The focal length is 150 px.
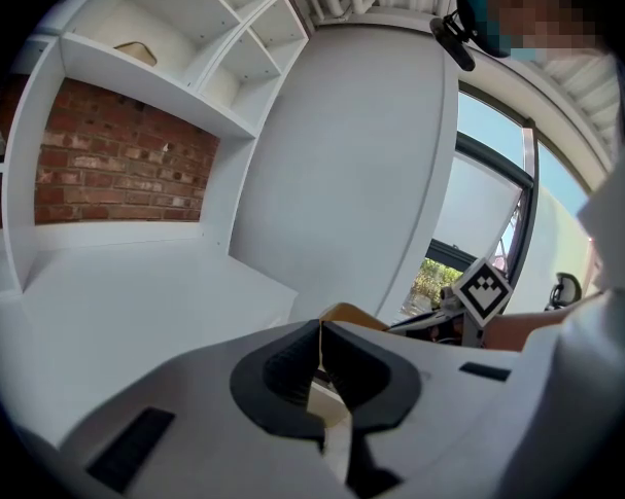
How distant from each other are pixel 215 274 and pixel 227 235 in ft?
0.68

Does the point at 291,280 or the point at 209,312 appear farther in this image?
the point at 291,280

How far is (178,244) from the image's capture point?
56.3 cm

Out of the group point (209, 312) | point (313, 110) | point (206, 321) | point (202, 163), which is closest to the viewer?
point (206, 321)

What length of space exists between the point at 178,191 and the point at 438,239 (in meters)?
1.57

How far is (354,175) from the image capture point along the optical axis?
2.496 feet

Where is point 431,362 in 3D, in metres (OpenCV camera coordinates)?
(0.045, 0.044, 0.043)

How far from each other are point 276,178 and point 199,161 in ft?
1.46

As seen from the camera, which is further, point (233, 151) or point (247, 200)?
point (247, 200)

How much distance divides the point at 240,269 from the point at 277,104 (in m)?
1.14

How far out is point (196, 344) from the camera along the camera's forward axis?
0.768 ft

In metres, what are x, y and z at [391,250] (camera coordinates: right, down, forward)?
(0.408, 0.007, 0.749)

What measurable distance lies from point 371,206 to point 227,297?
740 mm

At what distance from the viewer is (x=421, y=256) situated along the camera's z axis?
2.314 feet

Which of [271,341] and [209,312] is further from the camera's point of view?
[209,312]

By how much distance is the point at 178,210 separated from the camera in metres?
0.64

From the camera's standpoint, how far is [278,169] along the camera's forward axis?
88.6 cm

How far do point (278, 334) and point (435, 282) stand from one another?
1549 mm

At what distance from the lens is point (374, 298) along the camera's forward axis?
79.8cm

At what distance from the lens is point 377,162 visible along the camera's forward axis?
71.7 cm

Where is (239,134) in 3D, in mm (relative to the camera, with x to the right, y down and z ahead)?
(-306, -472, 522)

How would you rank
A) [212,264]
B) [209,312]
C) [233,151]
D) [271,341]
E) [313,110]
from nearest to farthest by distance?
[271,341] < [209,312] < [212,264] < [233,151] < [313,110]

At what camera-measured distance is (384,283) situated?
77.5 cm
